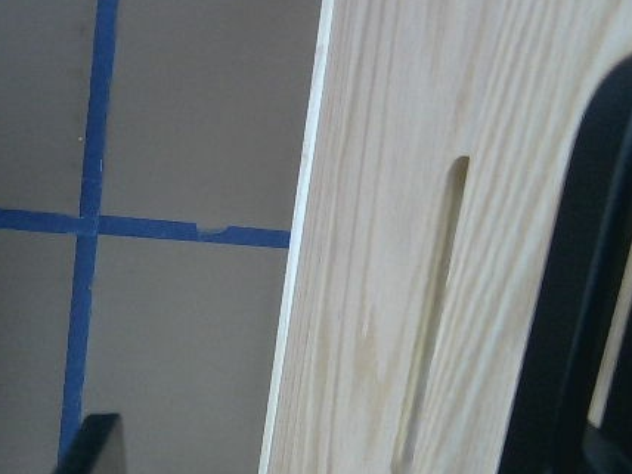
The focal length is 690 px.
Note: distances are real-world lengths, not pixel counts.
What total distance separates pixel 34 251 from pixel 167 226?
65 mm

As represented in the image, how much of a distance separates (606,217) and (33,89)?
0.276 meters

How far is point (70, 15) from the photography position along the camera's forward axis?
1.025 ft

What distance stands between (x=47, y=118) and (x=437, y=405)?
21.8 cm

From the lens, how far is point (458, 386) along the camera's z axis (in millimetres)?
215

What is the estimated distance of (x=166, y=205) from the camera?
1.134 ft

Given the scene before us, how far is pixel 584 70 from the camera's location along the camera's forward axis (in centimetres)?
17.9

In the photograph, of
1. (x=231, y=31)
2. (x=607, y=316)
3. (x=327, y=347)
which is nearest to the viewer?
(x=607, y=316)

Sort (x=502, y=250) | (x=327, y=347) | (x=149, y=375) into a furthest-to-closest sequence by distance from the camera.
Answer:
(x=149, y=375), (x=327, y=347), (x=502, y=250)

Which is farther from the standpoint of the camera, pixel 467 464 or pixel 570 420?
pixel 467 464

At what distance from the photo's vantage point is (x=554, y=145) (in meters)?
0.186

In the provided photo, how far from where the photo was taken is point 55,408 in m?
0.348

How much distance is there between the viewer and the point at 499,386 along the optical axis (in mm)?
197

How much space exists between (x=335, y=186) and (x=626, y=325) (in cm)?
18.8

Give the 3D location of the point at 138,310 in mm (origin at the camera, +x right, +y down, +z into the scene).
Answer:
(-92, 38, 352)

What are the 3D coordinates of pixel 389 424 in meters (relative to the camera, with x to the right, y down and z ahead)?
(0.027, 0.070, 0.256)

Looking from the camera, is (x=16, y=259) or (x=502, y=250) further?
(x=16, y=259)

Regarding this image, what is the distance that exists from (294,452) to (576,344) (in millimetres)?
254

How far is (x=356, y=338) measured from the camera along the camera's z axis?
0.287 metres

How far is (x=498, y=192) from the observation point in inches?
8.07

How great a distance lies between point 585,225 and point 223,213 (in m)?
0.261

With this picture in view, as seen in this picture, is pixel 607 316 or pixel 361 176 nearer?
pixel 607 316

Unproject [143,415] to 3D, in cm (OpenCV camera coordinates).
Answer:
(-9.3, 9.6, 36.5)
